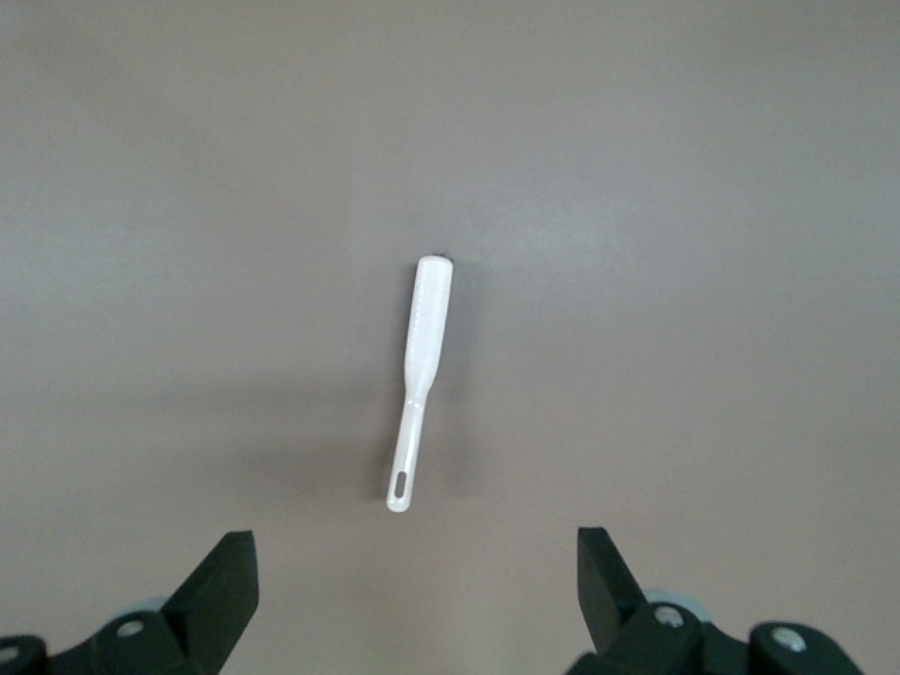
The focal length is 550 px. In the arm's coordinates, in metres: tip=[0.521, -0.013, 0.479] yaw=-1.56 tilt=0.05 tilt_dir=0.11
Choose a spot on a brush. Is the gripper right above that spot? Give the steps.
Brush: at (419, 373)
Where the gripper would land: (442, 364)
Gap right in the picture ≈ -0.025 m
Gap up in the picture ≈ -0.006 m
Picture right, in the arm's axes = (cos(yaw), sin(yaw)) = (cos(-1.56), sin(-1.56)) = (0.011, -1.000)
Picture up, in the arm's axes = (-sin(yaw), cos(yaw)) = (1.000, 0.011)
Move = gap right × picture right + gap up × picture up = -0.025 × (0.011, -1.000) + (-0.006) × (1.000, 0.011) = (-0.006, 0.025) m
Target = tip + move = (0.521, -0.013) + (-0.006, 0.025) = (0.515, 0.012) m
Length of the move = √((-0.006)² + 0.025²) = 0.026 m
Lined up (within 0.02 m)? 0.026 ≥ 0.02, so no
